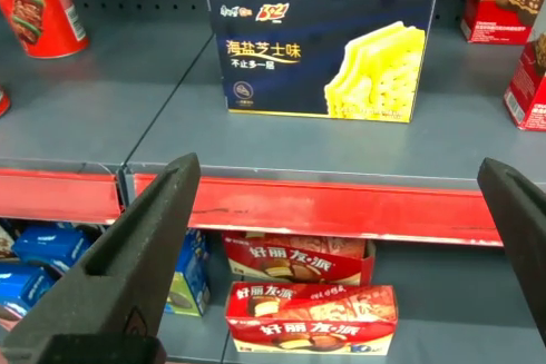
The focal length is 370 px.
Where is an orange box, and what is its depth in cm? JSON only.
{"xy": [286, 317], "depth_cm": 51.1}
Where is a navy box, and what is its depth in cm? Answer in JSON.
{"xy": [321, 37], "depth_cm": 27.4}
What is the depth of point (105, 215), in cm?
29.0
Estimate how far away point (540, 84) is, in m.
0.283
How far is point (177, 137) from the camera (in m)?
0.303
